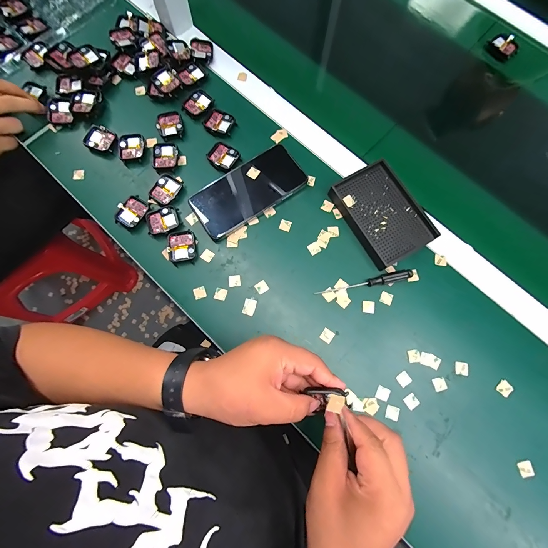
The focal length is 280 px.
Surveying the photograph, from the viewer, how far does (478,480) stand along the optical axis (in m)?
0.327

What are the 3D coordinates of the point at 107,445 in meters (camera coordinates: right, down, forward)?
(-0.125, 0.129, 0.208)

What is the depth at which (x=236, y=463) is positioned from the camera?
292 mm

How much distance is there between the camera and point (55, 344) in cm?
29.4

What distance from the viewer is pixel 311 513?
0.236 metres

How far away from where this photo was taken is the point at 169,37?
0.471 m

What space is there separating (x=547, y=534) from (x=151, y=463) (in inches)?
17.44

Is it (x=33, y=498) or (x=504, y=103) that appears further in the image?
(x=504, y=103)

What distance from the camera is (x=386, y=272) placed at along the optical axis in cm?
38.1

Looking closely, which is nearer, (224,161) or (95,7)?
(224,161)

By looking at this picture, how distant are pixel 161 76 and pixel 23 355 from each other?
42.6cm

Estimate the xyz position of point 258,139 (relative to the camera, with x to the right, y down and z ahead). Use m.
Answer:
(-0.024, -0.207, 0.428)

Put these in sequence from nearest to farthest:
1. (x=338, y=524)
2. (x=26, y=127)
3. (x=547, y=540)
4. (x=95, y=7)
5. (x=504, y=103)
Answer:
1. (x=338, y=524)
2. (x=547, y=540)
3. (x=26, y=127)
4. (x=95, y=7)
5. (x=504, y=103)

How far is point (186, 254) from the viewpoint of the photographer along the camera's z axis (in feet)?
1.248

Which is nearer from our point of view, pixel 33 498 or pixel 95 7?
pixel 33 498

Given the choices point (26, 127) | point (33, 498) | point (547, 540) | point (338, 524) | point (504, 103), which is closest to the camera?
point (33, 498)

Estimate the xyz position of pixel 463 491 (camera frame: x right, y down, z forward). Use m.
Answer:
(0.223, 0.256, 0.327)

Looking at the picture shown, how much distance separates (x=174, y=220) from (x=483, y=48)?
1.997 feet

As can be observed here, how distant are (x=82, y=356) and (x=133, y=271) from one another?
898 millimetres

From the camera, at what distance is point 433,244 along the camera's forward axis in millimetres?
395

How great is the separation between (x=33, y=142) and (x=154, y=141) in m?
0.191

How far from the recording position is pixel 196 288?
37.8 cm

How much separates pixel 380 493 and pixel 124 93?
613 mm
